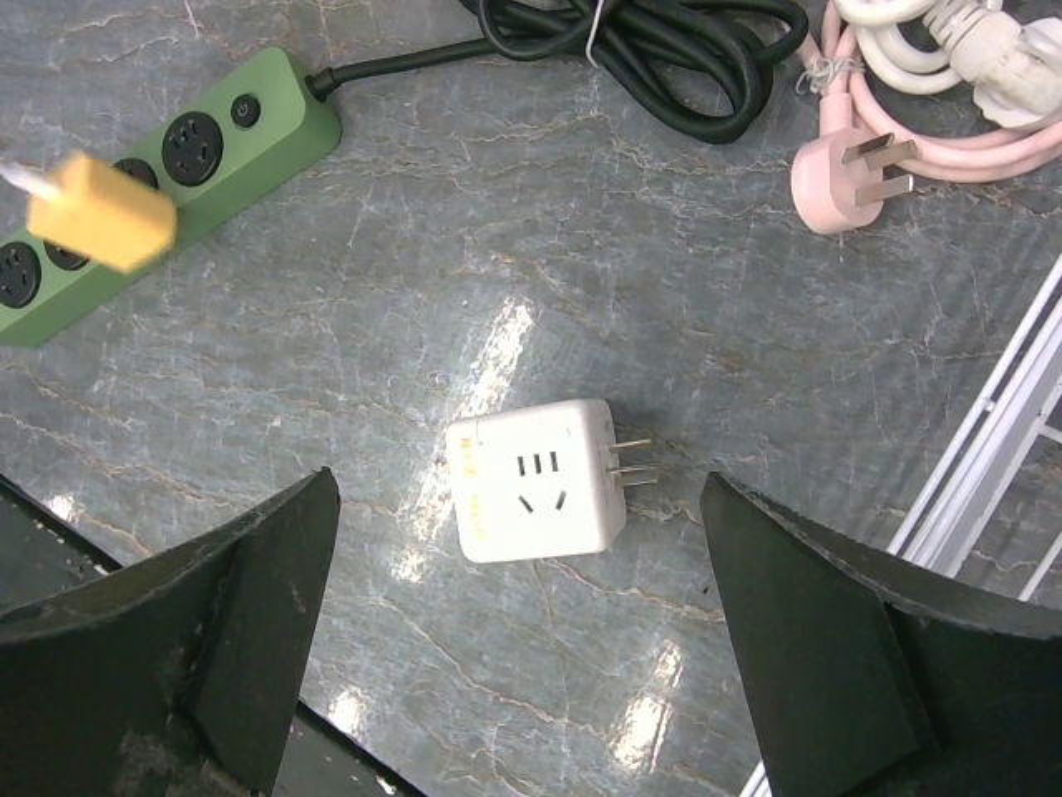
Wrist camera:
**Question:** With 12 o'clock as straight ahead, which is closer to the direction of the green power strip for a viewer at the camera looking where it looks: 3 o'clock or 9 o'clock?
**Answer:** 9 o'clock

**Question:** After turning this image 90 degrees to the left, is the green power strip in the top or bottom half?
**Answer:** bottom

